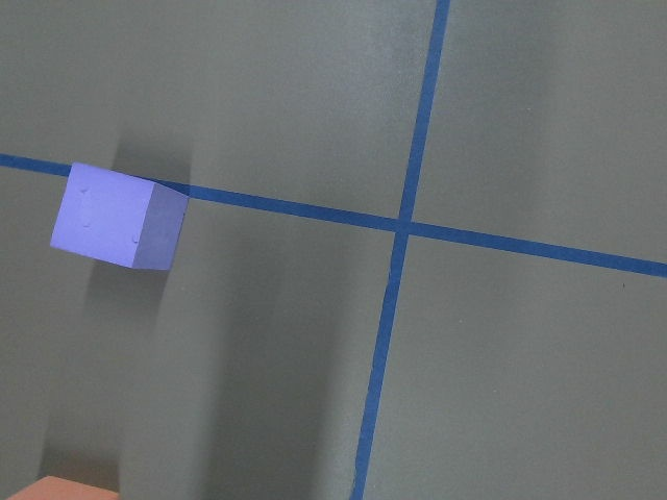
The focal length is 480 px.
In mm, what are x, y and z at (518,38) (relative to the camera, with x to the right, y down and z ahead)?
(144, -164, 374)

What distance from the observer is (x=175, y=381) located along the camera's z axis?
37.4 cm

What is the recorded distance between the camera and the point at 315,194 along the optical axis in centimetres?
37.7

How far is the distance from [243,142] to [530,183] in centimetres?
22.5

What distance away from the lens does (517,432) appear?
0.352 meters

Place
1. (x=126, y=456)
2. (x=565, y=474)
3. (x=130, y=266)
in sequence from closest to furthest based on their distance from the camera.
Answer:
(x=130, y=266), (x=565, y=474), (x=126, y=456)

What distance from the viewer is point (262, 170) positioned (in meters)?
0.381

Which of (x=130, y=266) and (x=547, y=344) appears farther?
(x=547, y=344)

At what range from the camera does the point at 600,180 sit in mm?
361

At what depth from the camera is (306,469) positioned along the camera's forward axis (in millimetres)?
362

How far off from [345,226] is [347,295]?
0.053 m

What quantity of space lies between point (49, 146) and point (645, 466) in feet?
1.710

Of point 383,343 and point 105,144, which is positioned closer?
point 383,343

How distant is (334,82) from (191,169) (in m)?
0.133

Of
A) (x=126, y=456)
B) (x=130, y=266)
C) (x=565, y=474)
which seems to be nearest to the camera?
(x=130, y=266)

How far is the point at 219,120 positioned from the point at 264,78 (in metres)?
0.049

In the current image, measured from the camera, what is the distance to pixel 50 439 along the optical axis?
14.88 inches

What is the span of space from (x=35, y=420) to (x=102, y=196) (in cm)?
19.7

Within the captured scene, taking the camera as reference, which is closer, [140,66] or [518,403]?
[518,403]

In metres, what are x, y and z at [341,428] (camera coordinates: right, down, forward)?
(0.006, 0.136, 0.362)

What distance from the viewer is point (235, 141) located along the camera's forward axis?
385 mm

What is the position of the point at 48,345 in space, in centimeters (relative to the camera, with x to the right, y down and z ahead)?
(-22.8, 7.8, 38.4)

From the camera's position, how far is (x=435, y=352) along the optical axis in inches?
14.21
